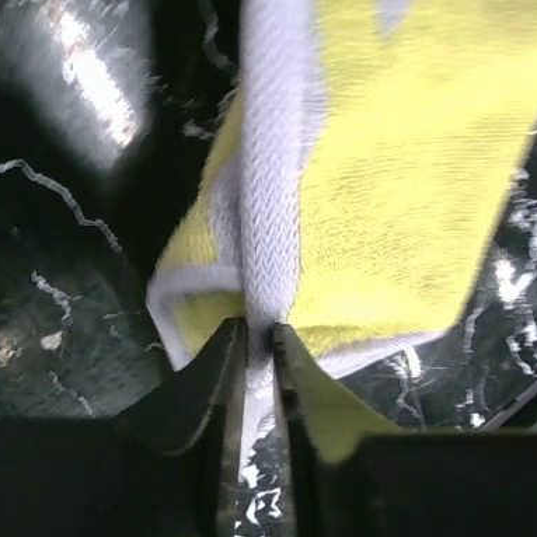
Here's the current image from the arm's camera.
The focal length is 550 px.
Is the towel located at (411, 46) to the gripper's left or to its right? Reply in plain English.

Right, as far as I can tell.

How much more forward travel do the fingers need to be level with the towel located at (411, 46)? Give it in centimeters. Round it. Reply in plain English.

5 cm forward.

